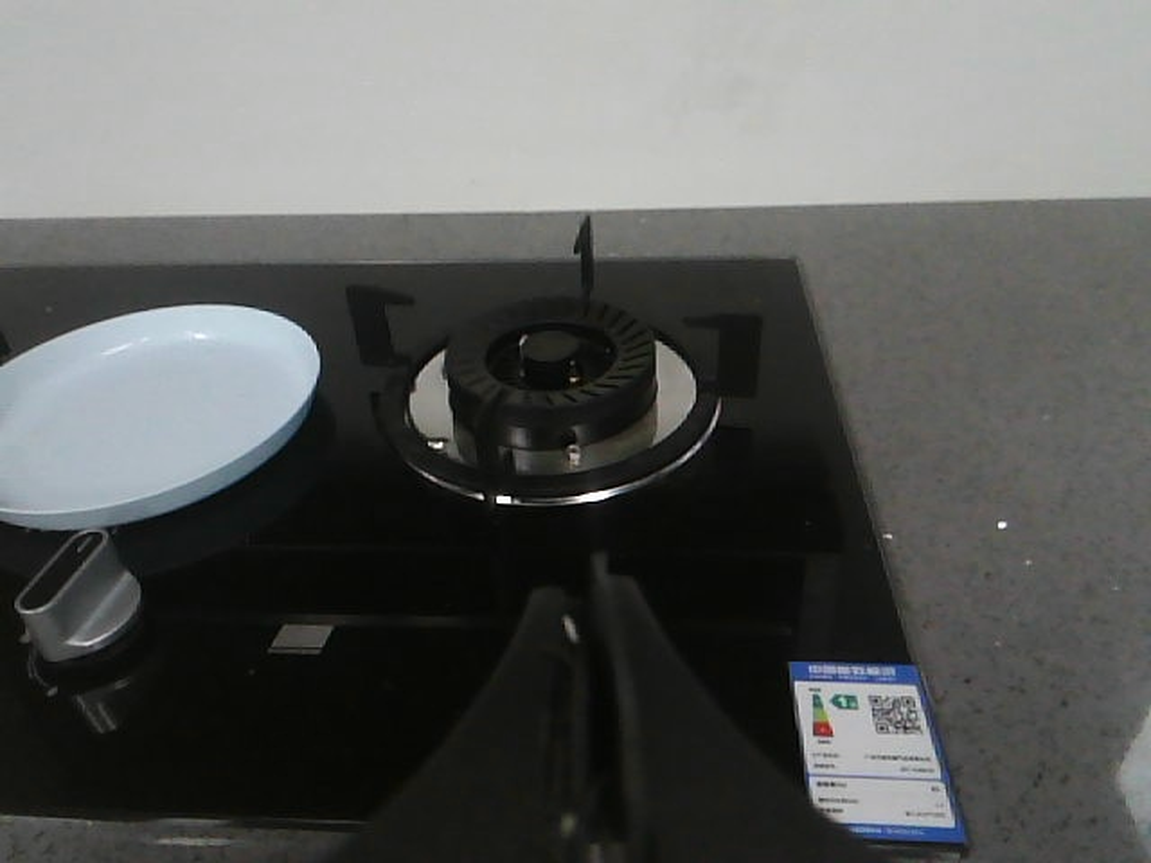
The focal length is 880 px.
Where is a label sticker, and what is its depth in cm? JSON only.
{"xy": [873, 756], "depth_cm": 29.6}
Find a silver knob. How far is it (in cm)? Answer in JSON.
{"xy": [78, 606], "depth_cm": 33.3}
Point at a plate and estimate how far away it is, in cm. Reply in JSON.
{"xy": [133, 414], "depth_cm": 47.6}
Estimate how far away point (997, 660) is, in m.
0.334
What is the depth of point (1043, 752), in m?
0.303
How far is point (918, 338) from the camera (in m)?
0.520
